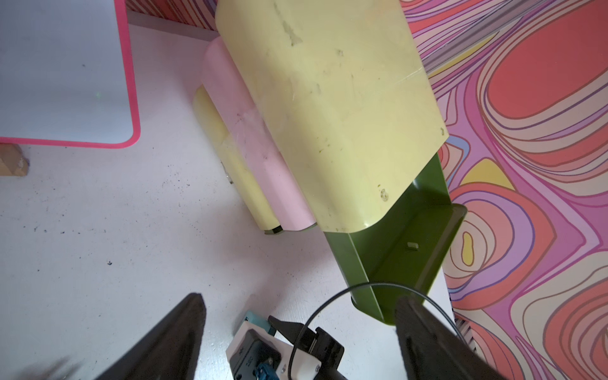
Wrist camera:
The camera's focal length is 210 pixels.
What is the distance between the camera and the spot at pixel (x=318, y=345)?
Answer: 24.0 cm
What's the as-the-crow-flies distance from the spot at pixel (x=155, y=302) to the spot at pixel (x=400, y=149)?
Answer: 31.8 cm
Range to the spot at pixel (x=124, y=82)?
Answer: 18.0 cm
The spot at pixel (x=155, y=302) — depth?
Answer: 25.7 cm
